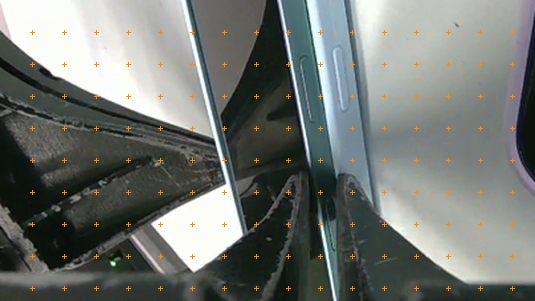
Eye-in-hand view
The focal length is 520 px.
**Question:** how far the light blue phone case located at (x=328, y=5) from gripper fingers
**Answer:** 5.1 cm.

